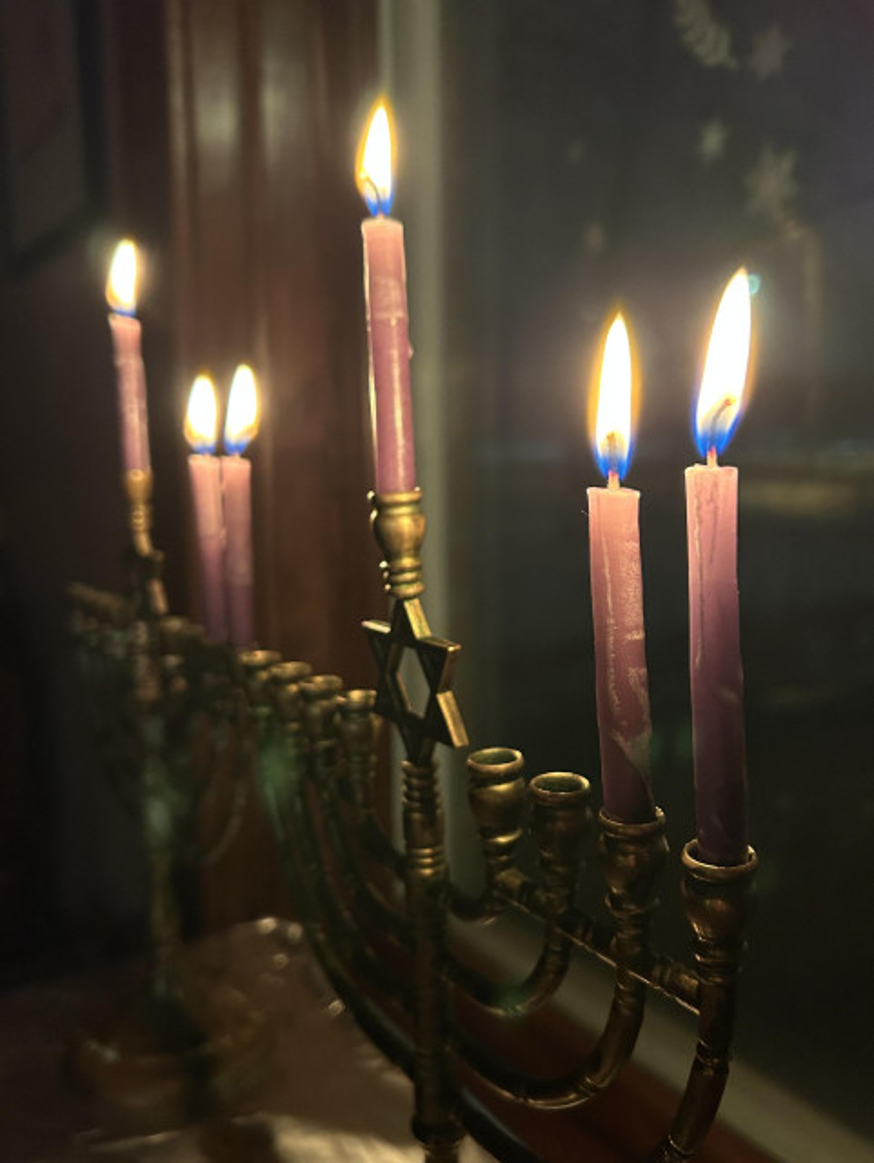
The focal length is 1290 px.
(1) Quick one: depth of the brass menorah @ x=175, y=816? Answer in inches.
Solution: 20.8 inches
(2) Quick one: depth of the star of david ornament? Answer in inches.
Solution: 12.8 inches
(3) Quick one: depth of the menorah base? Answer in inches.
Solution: 18.7 inches
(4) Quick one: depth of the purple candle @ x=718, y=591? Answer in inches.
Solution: 10.2 inches
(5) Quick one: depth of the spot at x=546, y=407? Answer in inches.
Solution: 21.2 inches
